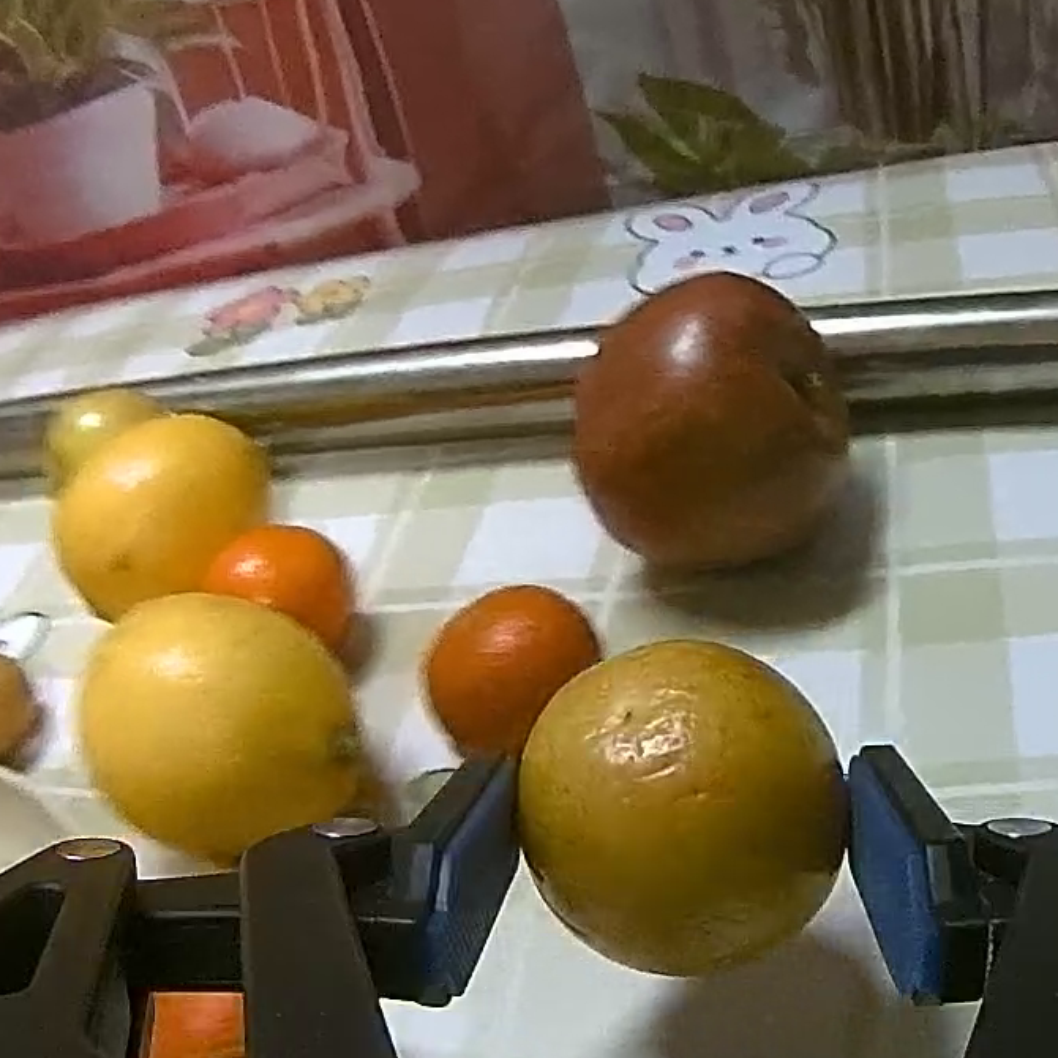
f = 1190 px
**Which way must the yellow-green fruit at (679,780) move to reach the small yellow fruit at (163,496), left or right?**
left

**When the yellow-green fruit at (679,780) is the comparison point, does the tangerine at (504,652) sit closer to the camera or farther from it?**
farther

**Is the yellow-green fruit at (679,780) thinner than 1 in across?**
nope

